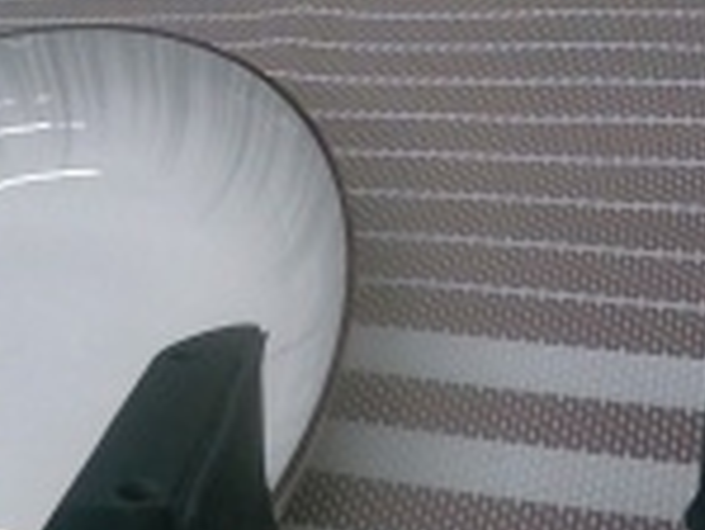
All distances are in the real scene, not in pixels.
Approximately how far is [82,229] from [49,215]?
0.011 meters

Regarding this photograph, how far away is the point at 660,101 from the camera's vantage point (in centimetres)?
24.4

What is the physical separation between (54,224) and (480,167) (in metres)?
0.105

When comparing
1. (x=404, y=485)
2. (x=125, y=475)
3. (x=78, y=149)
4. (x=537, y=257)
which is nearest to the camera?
(x=125, y=475)

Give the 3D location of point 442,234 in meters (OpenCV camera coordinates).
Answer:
(0.021, -0.007, 0.233)

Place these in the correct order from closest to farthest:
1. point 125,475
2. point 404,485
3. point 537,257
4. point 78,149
point 125,475, point 404,485, point 537,257, point 78,149

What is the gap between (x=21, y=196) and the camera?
26.3 centimetres

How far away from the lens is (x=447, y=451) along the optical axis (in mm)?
198

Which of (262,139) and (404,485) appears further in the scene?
(262,139)

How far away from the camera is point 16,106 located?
265 millimetres

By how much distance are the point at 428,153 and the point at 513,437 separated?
82 millimetres

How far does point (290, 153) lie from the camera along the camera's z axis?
22.1 cm

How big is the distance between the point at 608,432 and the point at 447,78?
112mm

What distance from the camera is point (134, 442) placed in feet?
0.264

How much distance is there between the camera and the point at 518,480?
190mm

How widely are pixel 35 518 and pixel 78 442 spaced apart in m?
0.018

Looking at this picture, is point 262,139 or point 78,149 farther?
point 78,149

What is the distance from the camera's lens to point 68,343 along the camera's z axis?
236mm

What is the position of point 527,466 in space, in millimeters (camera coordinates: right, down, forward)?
(33, 38, 192)

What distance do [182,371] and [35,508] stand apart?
0.438ft

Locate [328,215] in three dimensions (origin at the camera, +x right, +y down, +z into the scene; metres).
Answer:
(-0.004, -0.009, 0.203)

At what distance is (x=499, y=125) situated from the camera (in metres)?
0.251
